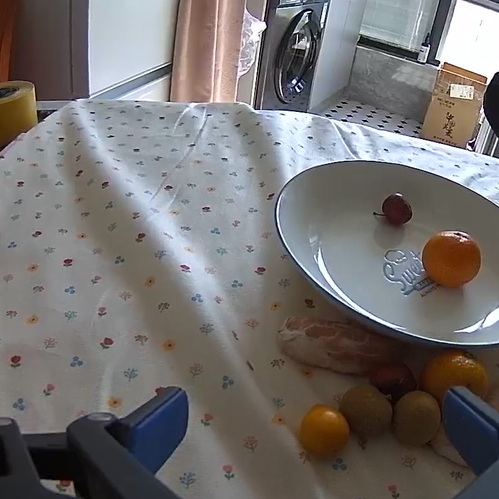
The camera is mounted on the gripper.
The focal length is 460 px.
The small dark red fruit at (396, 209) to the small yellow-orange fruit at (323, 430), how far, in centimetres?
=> I get 20.7 centimetres.
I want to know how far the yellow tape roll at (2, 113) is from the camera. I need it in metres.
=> Around 0.366 metres.
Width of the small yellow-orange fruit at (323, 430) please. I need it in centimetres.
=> Looks like 2.5 centimetres.
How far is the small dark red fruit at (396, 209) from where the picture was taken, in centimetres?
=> I'd estimate 36.1 centimetres.
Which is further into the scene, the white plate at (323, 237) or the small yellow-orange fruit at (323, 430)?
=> The white plate, it's more distant.
